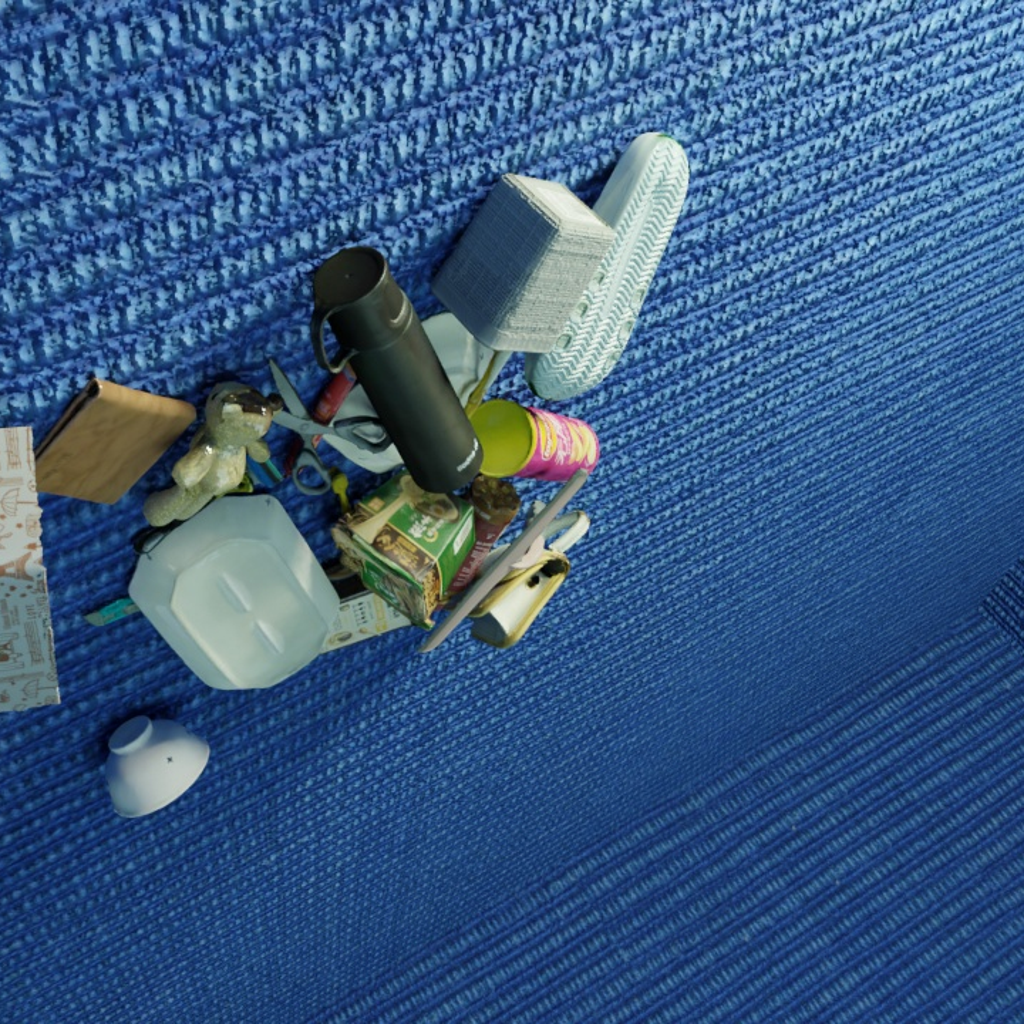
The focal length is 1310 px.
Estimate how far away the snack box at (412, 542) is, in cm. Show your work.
Opposite edges: (470, 504), (410, 622)
Actual size across the line of sight: about 12.8 cm
Apparent size = sqrt((470 - 410)^2 + (622 - 504)^2) = 132 px
Distance from the camera = focal length * actual size / apparent size = 1310 * 12.8 / 132 = 127.0 cm
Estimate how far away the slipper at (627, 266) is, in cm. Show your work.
Opposite edges: (671, 136), (551, 400)
Actual size across the line of sight: about 24.9 cm
Apparent size = sqrt((671 - 551)^2 + (400 - 136)^2) = 290 px
Distance from the camera = focal length * actual size / apparent size = 1310 * 24.9 / 290 = 112.5 cm
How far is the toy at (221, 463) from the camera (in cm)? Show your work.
Opposite edges: (245, 384), (160, 527)
Actual size across the line of sight: about 13.3 cm
Apparent size = sqrt((245 - 160)^2 + (527 - 384)^2) = 166 px
Distance from the camera = focal length * actual size / apparent size = 1310 * 13.3 / 166 = 105.0 cm
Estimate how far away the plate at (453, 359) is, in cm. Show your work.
Opposite edges: (347, 458), (471, 335)
Actual size across the line of sight: about 15.8 cm
Apparent size = sqrt((471 - 347)^2 + (458 - 335)^2) = 175 px
Distance from the camera = focal length * actual size / apparent size = 1310 * 15.8 / 175 = 118.3 cm
